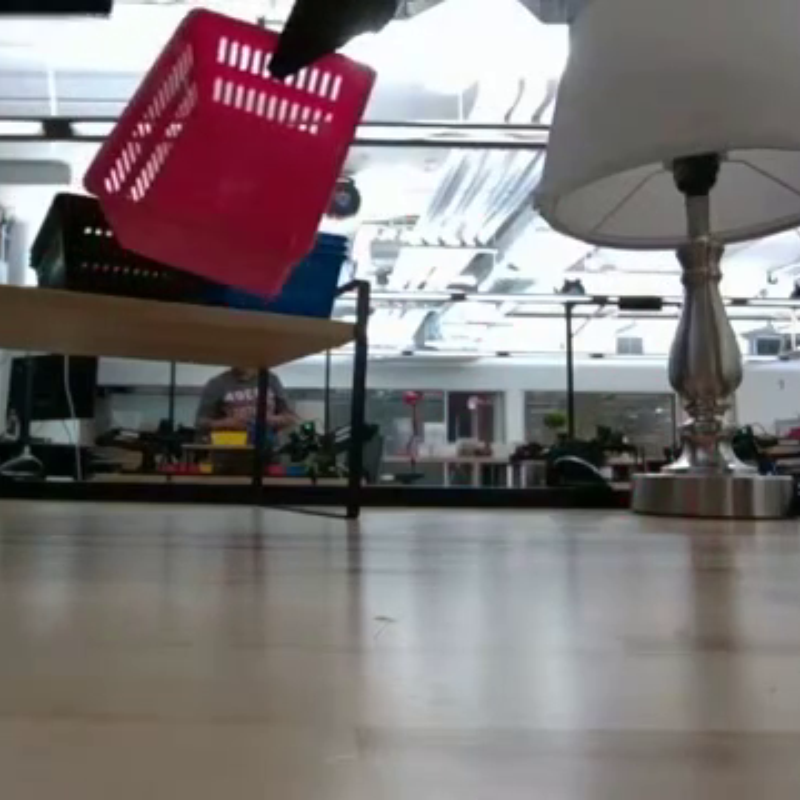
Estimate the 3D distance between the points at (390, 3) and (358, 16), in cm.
1.4
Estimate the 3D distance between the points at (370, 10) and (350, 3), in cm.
0.9
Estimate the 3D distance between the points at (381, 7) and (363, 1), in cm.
0.8
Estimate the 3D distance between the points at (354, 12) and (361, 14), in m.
0.003
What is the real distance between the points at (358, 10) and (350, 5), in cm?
0.4
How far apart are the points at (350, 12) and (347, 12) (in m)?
0.001
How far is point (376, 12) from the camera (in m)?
0.31
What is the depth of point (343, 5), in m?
0.31
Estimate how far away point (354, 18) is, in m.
0.31
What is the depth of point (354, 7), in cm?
31.1
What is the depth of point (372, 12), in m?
0.31
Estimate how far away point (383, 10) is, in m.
0.31
